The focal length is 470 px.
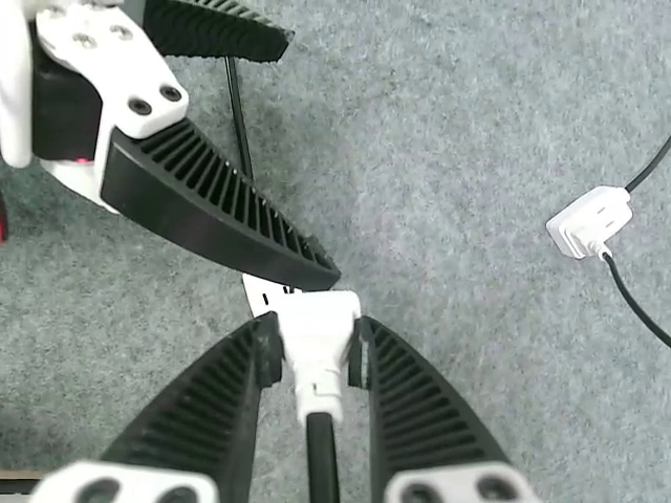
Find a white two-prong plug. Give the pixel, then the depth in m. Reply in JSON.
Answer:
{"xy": [316, 352], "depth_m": 0.119}

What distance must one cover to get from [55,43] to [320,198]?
7.26 inches

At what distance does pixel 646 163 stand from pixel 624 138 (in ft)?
0.094

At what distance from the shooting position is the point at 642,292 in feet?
1.220

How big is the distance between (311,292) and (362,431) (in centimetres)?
20.2

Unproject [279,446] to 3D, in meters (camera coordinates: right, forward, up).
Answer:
(-0.040, 0.287, -0.118)

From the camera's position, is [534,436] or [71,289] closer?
[71,289]

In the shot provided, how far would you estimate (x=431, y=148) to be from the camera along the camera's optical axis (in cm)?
31.2

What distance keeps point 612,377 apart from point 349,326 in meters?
0.325

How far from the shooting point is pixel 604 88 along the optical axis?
13.91 inches

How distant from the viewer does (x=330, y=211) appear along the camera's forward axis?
29.2 cm

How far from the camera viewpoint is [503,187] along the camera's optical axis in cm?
33.0

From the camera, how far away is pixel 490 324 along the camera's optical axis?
1.084 ft

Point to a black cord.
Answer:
[236,106]

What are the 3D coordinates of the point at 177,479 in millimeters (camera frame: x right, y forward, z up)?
(-26, 73, -35)

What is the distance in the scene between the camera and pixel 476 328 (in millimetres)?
327

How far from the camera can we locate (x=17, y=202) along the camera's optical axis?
0.797 feet

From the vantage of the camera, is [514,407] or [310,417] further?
[514,407]

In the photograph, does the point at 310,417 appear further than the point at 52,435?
No

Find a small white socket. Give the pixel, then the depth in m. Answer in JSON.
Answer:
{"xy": [267, 296], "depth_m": 0.263}
